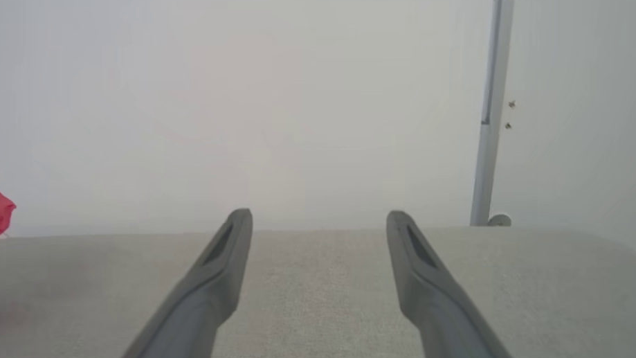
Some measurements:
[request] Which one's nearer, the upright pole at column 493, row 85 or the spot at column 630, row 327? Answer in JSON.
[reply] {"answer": "spot at column 630, row 327"}
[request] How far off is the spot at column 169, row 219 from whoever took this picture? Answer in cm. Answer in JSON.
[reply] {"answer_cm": 65.7}
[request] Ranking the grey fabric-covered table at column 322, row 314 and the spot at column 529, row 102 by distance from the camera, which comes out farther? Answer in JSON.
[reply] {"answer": "spot at column 529, row 102"}
